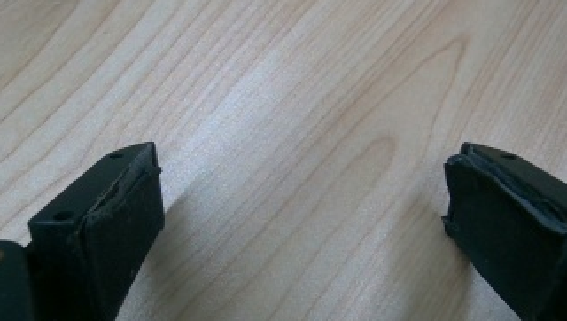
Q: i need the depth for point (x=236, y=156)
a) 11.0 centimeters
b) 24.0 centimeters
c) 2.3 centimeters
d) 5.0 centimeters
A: a
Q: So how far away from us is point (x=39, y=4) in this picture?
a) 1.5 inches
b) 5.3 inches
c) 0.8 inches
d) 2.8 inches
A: b
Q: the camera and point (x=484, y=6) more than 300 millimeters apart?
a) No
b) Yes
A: a
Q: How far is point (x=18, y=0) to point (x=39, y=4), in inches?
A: 0.3 inches
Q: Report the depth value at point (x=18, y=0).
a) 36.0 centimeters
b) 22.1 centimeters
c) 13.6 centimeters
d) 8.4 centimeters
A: c
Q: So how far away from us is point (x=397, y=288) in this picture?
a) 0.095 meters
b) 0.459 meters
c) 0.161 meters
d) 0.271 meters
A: a
